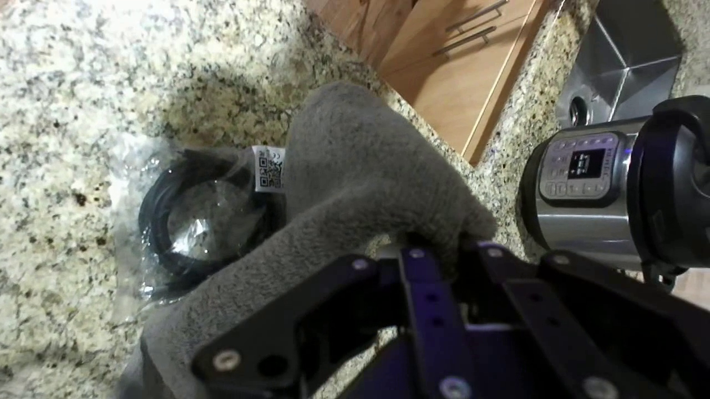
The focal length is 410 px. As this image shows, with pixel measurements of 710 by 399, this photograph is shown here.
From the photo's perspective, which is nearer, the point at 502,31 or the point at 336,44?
the point at 336,44

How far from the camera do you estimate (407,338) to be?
89 mm

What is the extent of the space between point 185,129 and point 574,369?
16.33 inches

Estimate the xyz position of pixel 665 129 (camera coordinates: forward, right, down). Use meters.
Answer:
(0.532, 0.402, -0.093)

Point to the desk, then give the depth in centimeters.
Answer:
(61,221), 36.0 centimeters

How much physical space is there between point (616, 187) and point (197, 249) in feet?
1.737

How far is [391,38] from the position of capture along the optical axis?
5.083 ft

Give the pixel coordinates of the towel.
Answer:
[355,165]

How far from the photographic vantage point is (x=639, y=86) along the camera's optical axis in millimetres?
1162

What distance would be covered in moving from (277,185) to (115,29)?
8.25 inches

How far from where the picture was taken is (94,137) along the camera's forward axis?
373 millimetres

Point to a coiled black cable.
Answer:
(152, 221)

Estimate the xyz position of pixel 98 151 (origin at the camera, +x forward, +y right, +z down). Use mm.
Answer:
(374, -238, -45)

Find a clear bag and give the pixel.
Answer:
(125, 266)

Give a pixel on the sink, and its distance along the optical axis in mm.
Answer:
[647,89], 1143 mm

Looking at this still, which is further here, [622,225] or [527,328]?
[622,225]

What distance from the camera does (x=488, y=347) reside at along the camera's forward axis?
0.297 ft

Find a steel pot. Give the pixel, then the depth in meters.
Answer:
[580,230], 0.611 meters

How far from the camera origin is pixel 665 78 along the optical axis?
1118 millimetres

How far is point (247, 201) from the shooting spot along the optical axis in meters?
0.431

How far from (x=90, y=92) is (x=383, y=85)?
332 millimetres

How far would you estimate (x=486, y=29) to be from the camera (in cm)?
94.2

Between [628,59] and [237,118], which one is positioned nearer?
[237,118]
